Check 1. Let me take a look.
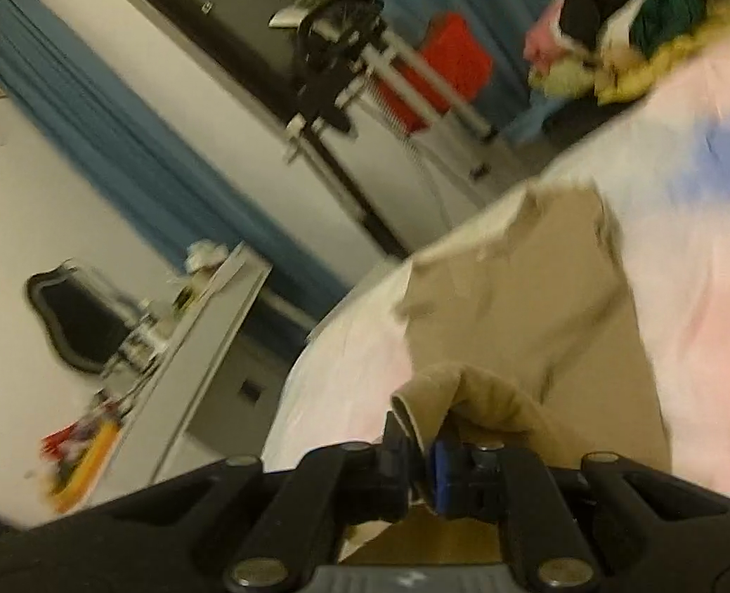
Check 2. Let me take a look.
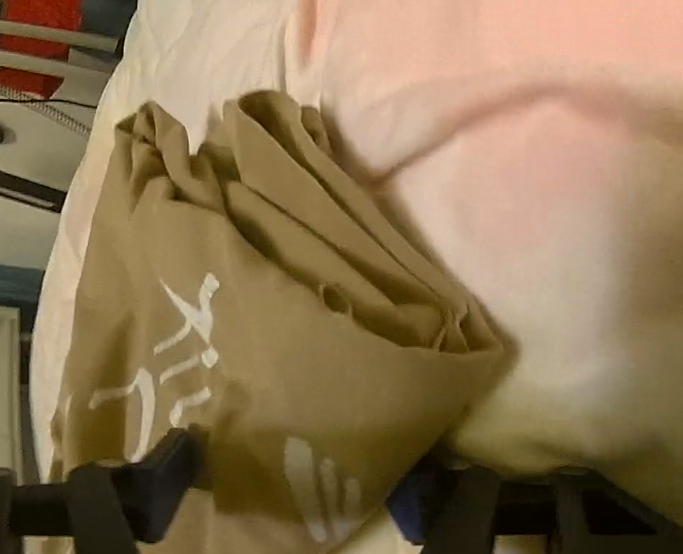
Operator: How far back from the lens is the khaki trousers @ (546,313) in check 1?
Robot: 43 cm
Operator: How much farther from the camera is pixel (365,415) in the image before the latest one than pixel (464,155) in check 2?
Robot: 48 cm
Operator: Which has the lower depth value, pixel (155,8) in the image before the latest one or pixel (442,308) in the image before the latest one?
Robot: pixel (442,308) in the image before the latest one
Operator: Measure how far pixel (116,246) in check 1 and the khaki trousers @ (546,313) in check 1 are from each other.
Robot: 199 cm
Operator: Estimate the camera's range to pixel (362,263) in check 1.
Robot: 215 cm
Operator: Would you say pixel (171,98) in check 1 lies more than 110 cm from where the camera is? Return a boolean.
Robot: true
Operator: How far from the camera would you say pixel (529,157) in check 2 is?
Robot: 12 cm
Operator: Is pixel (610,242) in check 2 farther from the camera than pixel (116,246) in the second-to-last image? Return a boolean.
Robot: false
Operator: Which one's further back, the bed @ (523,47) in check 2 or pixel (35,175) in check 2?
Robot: pixel (35,175) in check 2
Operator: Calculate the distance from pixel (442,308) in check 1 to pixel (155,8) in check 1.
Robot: 187 cm
